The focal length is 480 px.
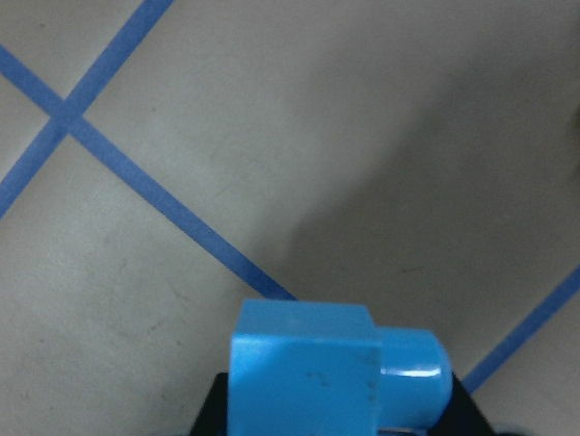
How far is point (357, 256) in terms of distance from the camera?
0.235 metres

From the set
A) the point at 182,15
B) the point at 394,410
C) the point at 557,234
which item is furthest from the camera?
the point at 557,234

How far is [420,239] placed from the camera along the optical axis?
0.233 m

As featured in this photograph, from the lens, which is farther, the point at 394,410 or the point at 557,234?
the point at 557,234

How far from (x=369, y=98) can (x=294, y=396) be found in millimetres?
145

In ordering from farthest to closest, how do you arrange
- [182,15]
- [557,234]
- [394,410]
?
1. [557,234]
2. [182,15]
3. [394,410]

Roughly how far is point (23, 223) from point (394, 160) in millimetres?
177

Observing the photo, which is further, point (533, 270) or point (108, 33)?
point (533, 270)

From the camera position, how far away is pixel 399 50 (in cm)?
21.6

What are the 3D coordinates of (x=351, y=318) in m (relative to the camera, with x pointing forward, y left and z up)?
(0.135, -0.017, -0.028)

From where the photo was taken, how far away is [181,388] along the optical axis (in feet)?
0.809

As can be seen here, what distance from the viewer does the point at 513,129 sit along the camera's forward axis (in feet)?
0.731

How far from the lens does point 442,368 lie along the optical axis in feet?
0.427

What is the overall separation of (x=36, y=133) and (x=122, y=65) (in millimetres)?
51

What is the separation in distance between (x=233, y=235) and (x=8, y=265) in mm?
109

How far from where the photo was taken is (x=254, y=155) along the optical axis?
225mm

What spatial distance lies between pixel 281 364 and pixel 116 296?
0.143 meters

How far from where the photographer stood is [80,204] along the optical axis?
22.9cm

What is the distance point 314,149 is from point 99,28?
4.28 inches

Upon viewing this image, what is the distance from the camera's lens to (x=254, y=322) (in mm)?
128

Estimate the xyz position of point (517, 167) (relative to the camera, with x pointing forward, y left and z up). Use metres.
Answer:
(0.226, -0.108, 0.024)

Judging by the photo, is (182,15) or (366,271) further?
(366,271)

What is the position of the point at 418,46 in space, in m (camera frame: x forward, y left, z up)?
(0.216, -0.058, 0.077)
